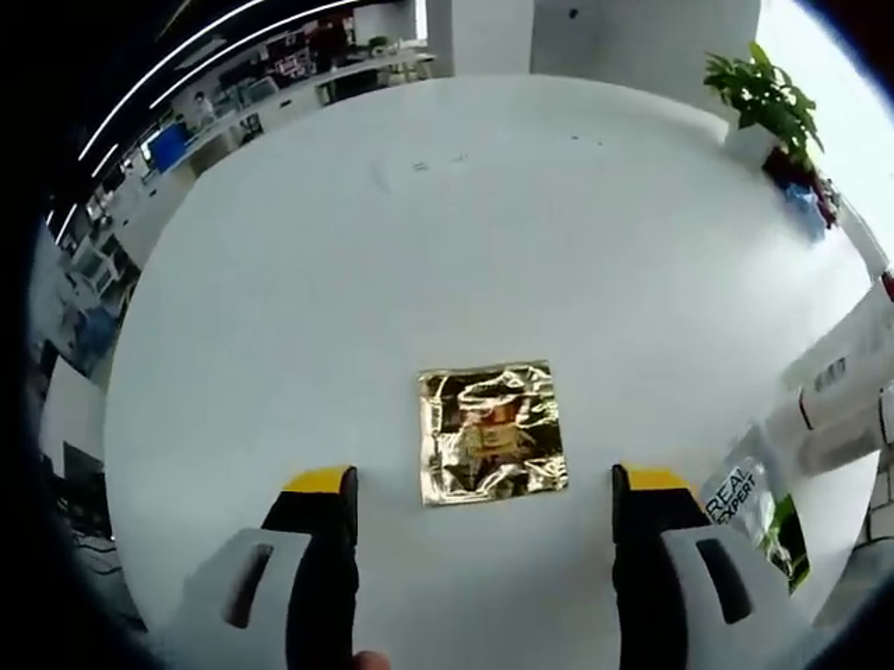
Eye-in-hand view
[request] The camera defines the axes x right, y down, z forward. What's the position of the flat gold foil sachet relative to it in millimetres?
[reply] 8, 40, 129
